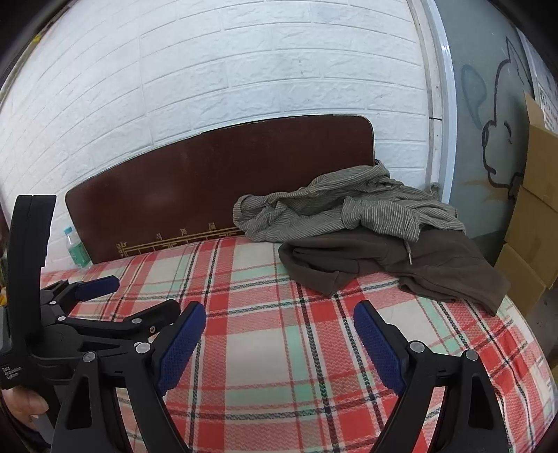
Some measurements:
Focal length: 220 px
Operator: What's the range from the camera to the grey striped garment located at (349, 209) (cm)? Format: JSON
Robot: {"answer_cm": 35.3}
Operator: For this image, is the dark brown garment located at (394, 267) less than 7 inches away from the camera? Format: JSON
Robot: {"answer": false}
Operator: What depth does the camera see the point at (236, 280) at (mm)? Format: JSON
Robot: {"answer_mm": 355}
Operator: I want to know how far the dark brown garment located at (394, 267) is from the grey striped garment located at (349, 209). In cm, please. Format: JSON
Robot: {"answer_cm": 12.4}
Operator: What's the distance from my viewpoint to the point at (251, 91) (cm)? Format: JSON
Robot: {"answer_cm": 36.4}
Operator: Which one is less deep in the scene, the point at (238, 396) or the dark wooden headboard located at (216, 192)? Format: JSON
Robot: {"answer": "point at (238, 396)"}
